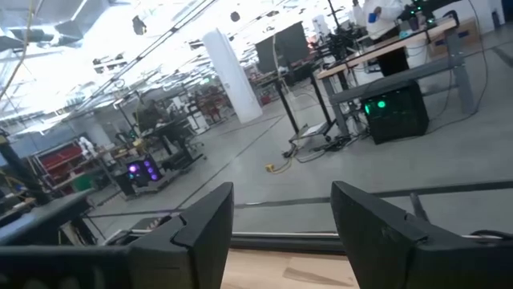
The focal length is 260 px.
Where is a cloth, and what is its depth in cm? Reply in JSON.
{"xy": [383, 25], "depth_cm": 267.1}
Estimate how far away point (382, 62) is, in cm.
291.4
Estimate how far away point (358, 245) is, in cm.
8.5
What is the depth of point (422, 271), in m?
0.057
